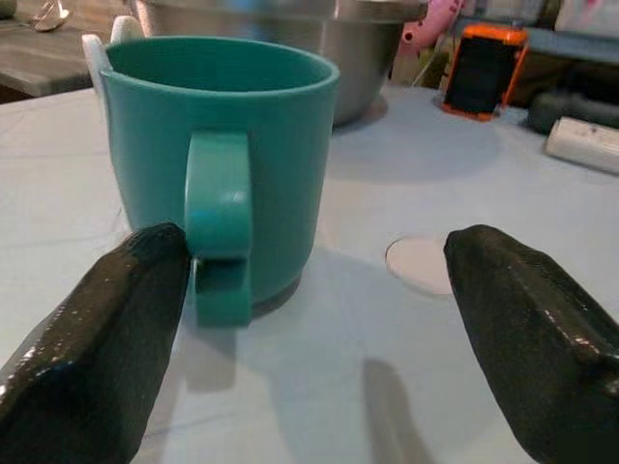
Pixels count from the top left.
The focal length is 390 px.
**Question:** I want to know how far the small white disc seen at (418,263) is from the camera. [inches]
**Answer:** 8.1

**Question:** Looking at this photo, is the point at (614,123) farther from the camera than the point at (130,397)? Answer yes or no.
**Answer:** yes

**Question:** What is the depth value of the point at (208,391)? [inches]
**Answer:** 5.4

